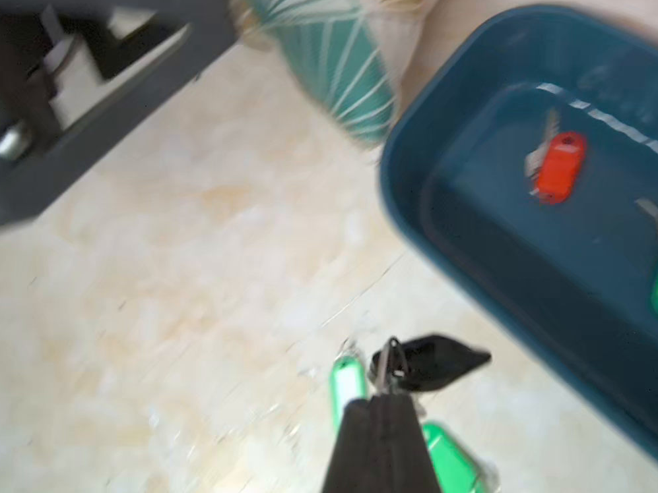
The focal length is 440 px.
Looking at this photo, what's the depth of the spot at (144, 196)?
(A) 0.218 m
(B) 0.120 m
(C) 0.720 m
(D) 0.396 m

(D) 0.396 m

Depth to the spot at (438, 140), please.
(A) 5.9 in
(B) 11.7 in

(B) 11.7 in

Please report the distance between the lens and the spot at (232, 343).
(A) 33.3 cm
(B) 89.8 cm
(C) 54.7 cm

(A) 33.3 cm

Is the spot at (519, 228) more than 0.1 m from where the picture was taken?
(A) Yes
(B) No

(A) Yes

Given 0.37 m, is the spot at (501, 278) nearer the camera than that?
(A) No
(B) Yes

(B) Yes

